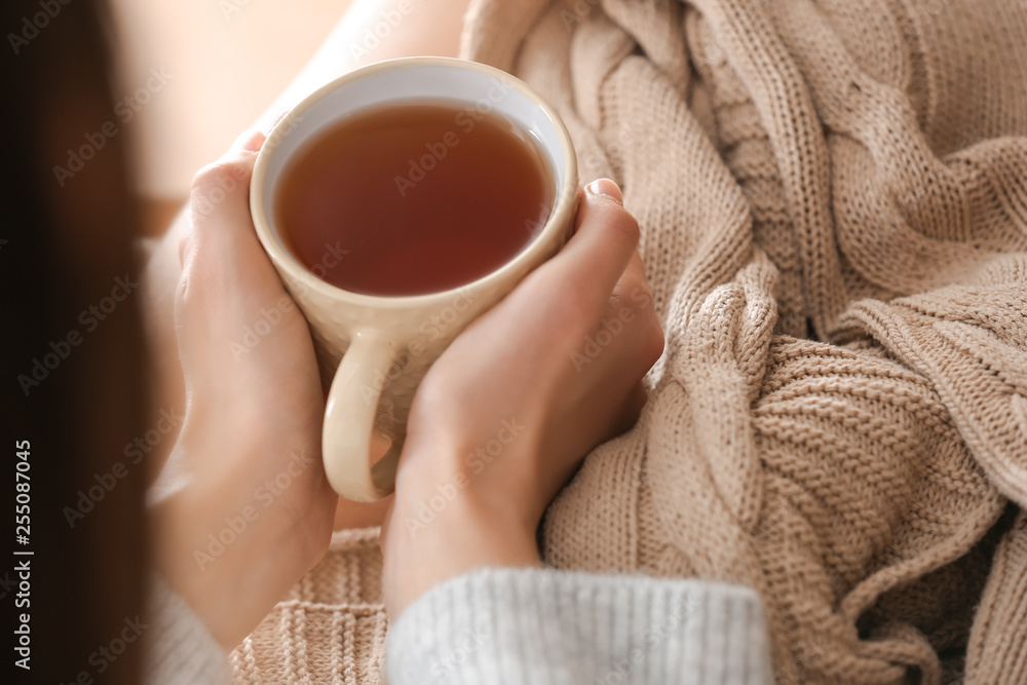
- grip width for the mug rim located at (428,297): 9.0 cm.
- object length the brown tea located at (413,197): 8.4 cm.
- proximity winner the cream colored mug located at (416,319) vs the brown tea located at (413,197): The cream colored mug.
